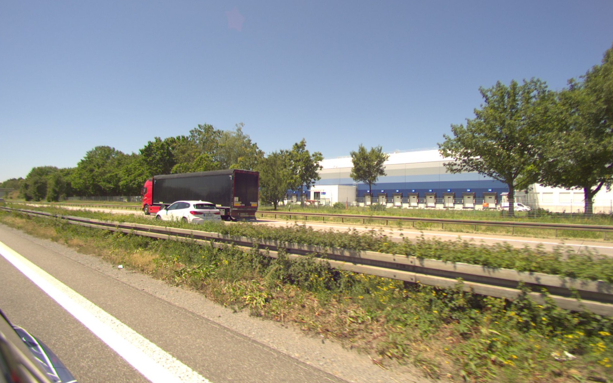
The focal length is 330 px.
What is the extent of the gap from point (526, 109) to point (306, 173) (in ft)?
93.5

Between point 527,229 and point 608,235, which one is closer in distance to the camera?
point 608,235

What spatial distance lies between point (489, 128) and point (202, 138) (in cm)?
5810

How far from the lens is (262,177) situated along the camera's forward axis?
24521 millimetres

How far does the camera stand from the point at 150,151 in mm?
77461

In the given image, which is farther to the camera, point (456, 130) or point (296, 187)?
point (296, 187)

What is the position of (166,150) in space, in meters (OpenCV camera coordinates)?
(-32.63, -9.25, 75.67)

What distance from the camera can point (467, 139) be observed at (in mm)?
31236

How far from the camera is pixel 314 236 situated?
15102 millimetres

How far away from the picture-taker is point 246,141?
6664 centimetres

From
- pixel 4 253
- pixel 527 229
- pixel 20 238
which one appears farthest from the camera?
pixel 527 229

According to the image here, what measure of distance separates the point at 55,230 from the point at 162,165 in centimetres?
6830

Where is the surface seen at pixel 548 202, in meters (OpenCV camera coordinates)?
(55.42, 2.42, 75.70)

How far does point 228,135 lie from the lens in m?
66.1

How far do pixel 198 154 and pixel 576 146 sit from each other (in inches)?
2439

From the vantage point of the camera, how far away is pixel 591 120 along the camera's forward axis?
86.6ft

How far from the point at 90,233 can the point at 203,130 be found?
60425mm

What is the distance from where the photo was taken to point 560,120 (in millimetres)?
30471

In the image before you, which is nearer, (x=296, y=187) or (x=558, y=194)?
(x=296, y=187)

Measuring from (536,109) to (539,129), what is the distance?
6037 millimetres

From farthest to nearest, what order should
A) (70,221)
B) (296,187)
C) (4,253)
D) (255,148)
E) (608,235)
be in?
1. (255,148)
2. (296,187)
3. (608,235)
4. (70,221)
5. (4,253)

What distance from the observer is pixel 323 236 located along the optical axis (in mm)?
14633

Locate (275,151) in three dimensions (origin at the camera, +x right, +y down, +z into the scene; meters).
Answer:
(-5.46, -6.84, 57.99)
